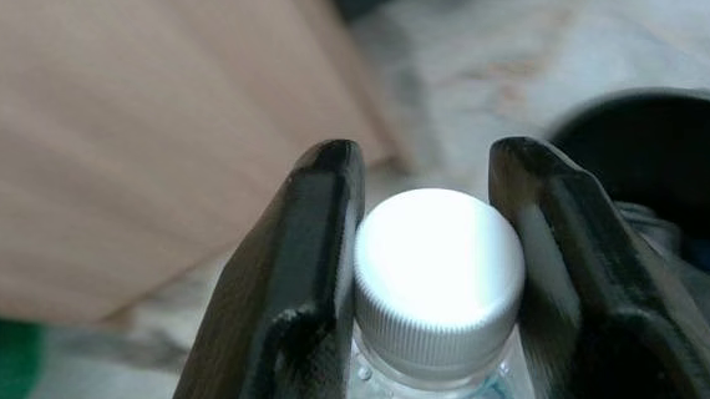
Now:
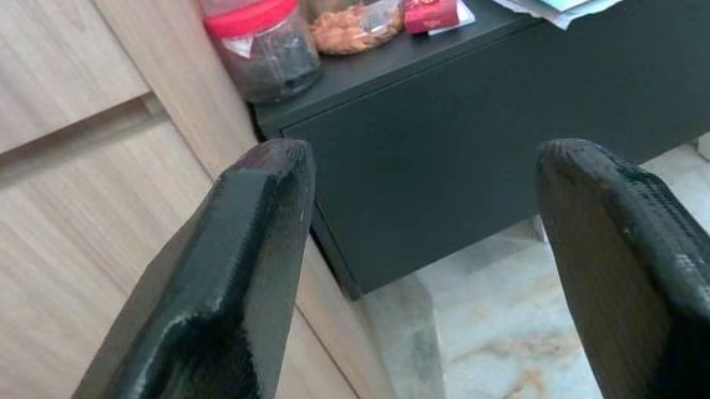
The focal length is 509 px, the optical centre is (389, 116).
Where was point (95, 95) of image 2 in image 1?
out of view
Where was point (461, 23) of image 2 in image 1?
out of view
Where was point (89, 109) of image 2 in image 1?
out of view
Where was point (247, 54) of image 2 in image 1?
out of view
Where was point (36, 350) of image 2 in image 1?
[55, 31]
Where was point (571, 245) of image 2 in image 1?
on the gripper
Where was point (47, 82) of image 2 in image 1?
out of view
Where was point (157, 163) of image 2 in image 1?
out of view
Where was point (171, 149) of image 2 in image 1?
out of view
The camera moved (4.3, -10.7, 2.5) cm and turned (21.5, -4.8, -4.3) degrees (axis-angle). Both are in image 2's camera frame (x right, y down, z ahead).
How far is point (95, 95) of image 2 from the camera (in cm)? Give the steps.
Same point in image 1: out of view, so can't triangulate
Depth ≈ 29.6 cm
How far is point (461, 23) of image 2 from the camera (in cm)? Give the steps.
Same point in image 1: out of view, so can't triangulate
Depth ≈ 58.7 cm
